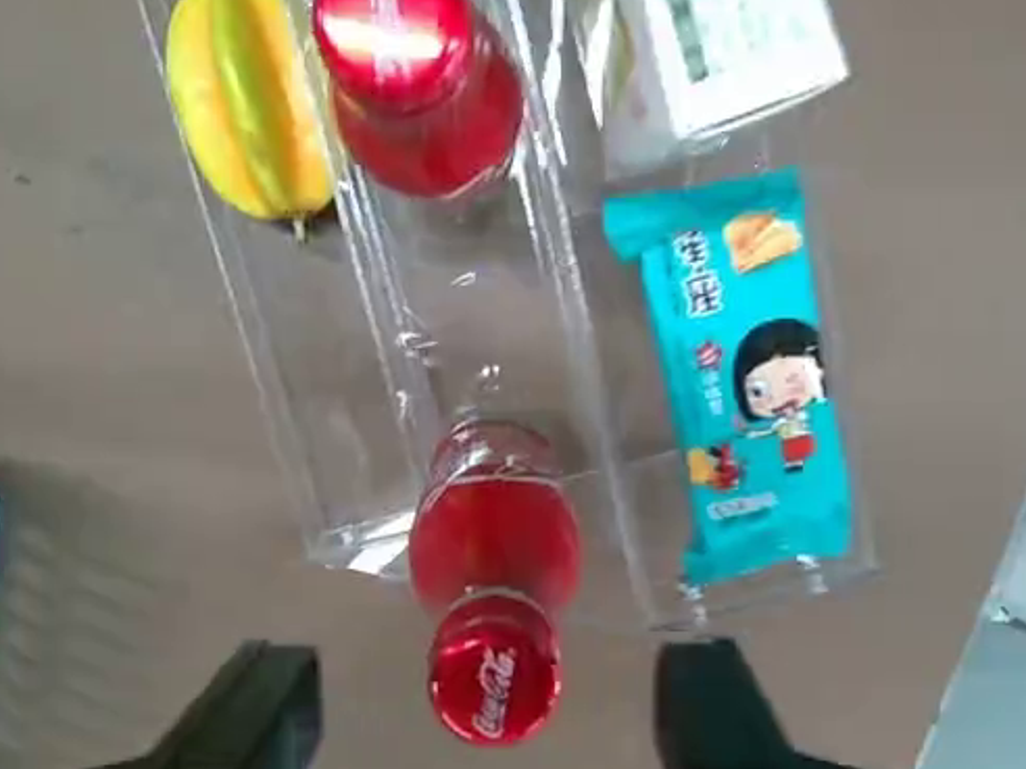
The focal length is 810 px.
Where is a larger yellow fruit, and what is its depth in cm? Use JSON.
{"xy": [234, 65], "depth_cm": 32.4}
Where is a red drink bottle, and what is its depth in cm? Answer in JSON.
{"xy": [493, 542], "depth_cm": 20.7}
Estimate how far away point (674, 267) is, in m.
0.226
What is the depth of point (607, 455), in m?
0.429
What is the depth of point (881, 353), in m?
0.428
